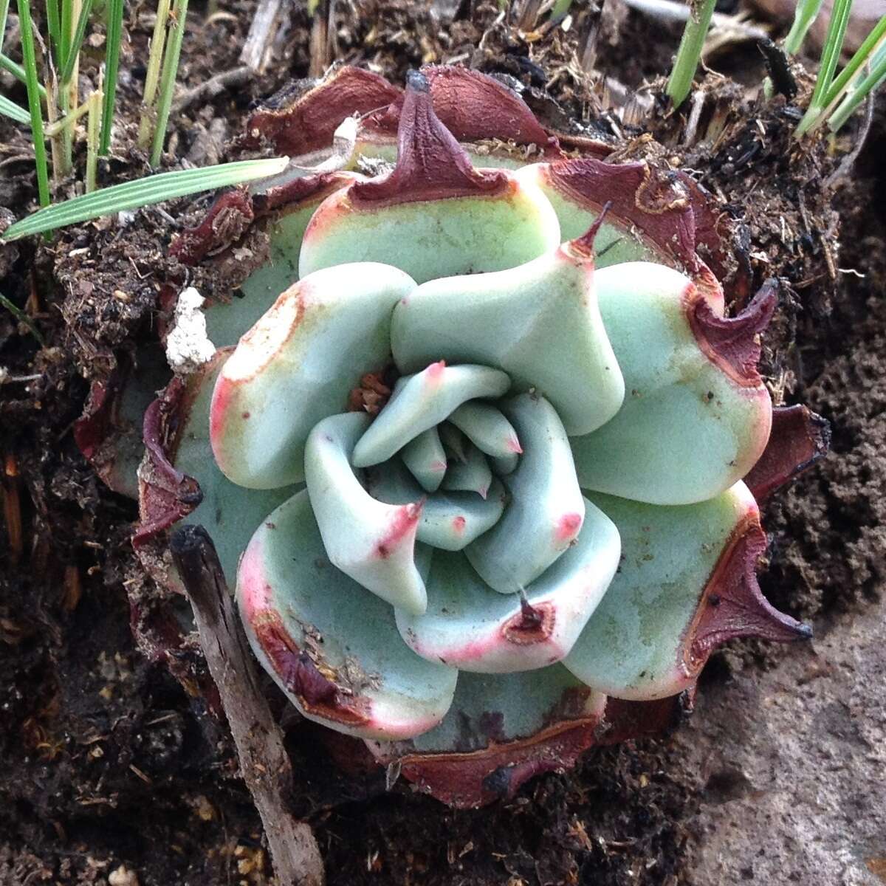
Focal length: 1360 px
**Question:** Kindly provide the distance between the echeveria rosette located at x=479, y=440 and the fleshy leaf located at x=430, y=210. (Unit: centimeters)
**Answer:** about 3.3 cm

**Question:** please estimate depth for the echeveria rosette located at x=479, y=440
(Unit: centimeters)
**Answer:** about 18.7 cm

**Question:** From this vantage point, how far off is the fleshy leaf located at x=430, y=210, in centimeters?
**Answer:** about 18.7 cm

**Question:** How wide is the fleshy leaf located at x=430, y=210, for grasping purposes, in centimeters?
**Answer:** about 3.3 cm

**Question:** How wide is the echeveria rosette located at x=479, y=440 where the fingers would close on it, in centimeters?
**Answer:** about 9.9 cm

